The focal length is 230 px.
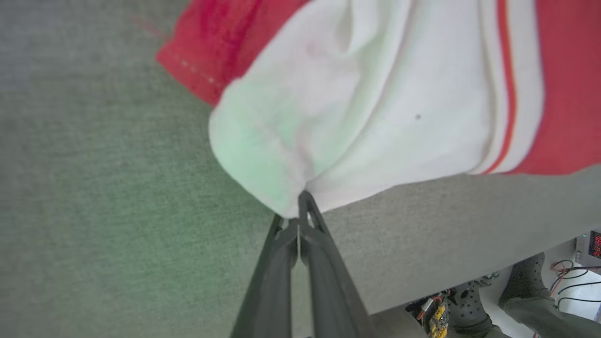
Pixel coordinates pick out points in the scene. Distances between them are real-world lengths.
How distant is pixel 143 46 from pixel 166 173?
50 millimetres

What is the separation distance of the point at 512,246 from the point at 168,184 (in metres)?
0.28

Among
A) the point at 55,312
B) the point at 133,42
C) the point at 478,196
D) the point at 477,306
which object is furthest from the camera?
the point at 477,306

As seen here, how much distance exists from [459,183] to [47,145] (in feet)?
0.70

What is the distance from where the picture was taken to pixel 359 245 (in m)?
0.15

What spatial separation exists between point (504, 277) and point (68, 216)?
1095 mm

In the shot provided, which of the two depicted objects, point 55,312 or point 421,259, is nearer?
point 55,312

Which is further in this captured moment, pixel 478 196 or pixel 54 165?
pixel 478 196

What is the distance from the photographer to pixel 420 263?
0.17 m

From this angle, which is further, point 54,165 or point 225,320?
point 225,320

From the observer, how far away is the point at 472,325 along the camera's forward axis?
64.1cm

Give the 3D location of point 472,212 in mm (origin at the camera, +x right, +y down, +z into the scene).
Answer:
(128, 38, 168)

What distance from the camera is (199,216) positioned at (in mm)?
110

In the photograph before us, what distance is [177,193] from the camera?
0.10 metres

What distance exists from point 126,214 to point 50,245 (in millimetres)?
36

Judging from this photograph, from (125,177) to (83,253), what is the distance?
4.4cm

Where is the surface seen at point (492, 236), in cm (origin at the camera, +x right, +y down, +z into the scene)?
(16.0, 6.2, 18.6)

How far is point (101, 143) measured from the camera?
89 mm

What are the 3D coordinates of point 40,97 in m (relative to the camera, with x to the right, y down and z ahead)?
(-0.092, -0.023, 0.078)

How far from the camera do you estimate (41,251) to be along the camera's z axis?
0.316 feet

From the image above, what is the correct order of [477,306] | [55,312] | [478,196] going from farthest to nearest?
[477,306]
[478,196]
[55,312]

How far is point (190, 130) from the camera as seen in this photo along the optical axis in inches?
3.78

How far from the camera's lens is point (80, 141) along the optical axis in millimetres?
86
